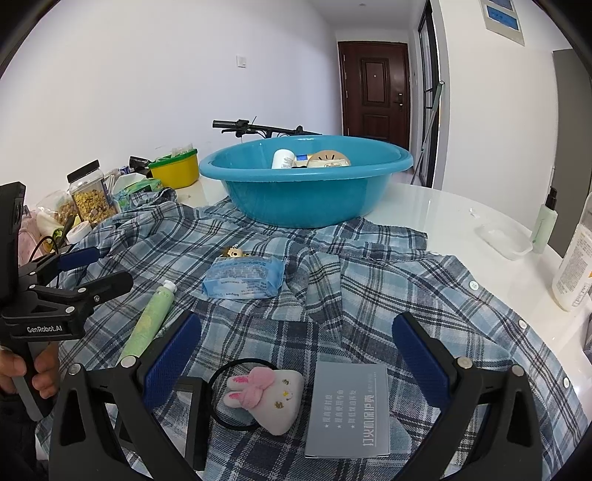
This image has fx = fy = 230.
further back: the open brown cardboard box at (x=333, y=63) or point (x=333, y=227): no open brown cardboard box in view
